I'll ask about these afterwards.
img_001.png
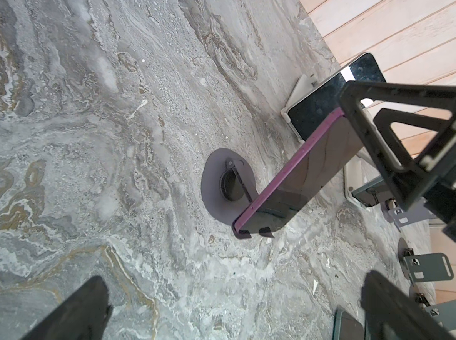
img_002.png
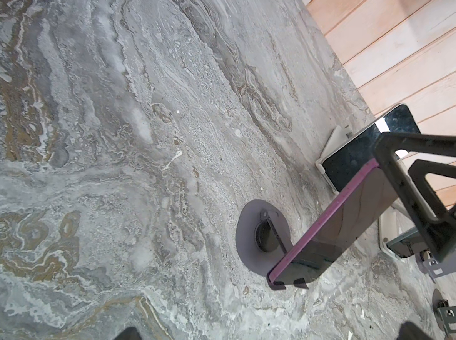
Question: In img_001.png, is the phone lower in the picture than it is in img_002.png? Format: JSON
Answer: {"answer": "no"}

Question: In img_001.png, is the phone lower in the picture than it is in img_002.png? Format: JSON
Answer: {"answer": "no"}

